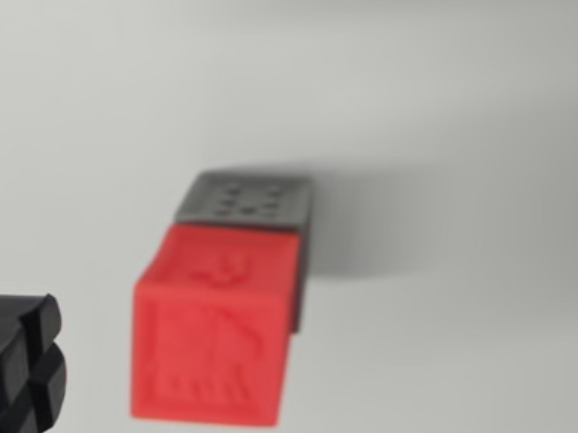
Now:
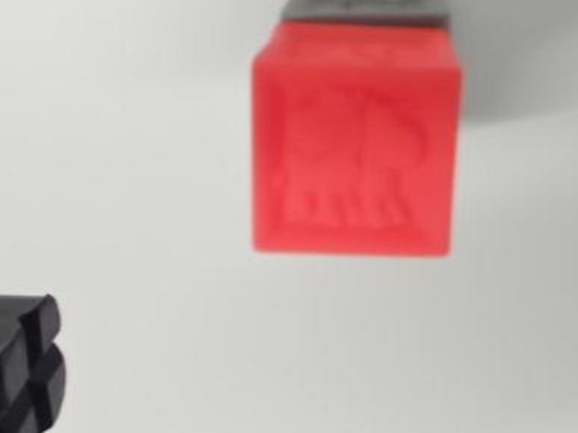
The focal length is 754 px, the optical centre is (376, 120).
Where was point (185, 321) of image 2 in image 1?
[97, 426]
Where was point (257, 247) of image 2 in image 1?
[134, 414]
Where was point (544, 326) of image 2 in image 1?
out of view
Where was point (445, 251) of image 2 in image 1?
[274, 423]
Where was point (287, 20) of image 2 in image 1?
[178, 222]
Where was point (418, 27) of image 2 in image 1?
[279, 232]
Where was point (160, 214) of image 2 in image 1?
[80, 339]
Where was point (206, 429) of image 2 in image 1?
out of view
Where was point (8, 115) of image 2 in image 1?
out of view
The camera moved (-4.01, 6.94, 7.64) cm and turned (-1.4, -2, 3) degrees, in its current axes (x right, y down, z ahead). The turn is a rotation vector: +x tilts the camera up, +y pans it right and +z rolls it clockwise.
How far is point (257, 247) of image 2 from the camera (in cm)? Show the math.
Match in image 1: (134, 414)
Lens distortion: small
Corrected for the turn = (134, 414) rotated by (1.4, 2, -3) degrees = (180, 401)
Shift in y = 401 − 247 = 154 px
Pixels from centre = 401 − 120 = 281 px
Depth = (focal length × move down − pixels from centre × move ahead) / shift = (754 × 6.94 − 281 × 7.64) / 154 = (5232.76 − 2146.84) / 154 = 3085.92 / 154 = 20.0 cm
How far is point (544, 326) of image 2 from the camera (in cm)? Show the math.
Match in image 1: out of view, so can't triangulate
Depth by eye ≈ 33.2 cm
